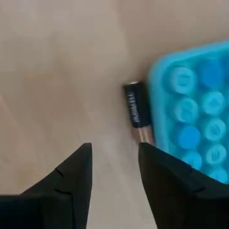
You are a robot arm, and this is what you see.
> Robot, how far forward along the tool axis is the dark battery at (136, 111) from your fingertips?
1.5 in.
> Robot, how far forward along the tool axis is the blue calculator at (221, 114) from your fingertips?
1.2 in.
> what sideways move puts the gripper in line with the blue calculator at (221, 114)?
Right 2.8 in.
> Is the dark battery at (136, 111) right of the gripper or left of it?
Right.
